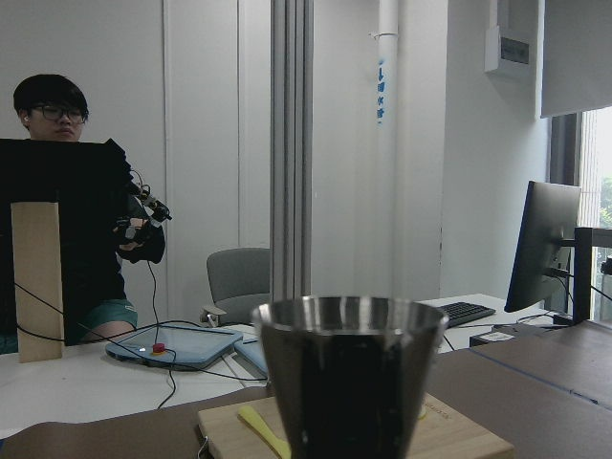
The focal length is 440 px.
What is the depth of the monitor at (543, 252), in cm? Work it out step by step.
Physical size ≈ 31.8 cm
Edge pixels: (534, 303), (557, 184)
Apparent size = √((557 - 534)² + (303 - 184)²) = 121 px
Depth = focal length · physical size / apparent size = 440 · 31.8 / 121 = 115.6 cm
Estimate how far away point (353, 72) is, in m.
2.992
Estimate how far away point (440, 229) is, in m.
2.535
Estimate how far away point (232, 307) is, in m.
2.253
